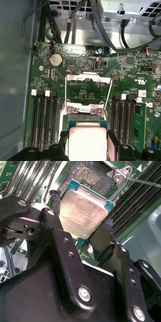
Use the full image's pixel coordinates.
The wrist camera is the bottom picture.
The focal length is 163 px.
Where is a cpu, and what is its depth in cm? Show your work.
Pixel: (84, 209)
Opposite edges: (61, 199), (100, 223)
Size in pixels = √((100 - 61)² + (223 - 199)²) = 46 px
True size ≈ 4.2 cm
Depth = focal length × true size / size in pixels = 163 × 4.2 / 46 = 14.9 cm
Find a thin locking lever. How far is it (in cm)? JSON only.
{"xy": [151, 183], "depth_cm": 14.0}
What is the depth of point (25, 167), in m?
0.181
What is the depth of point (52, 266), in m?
0.075
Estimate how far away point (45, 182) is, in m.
0.191
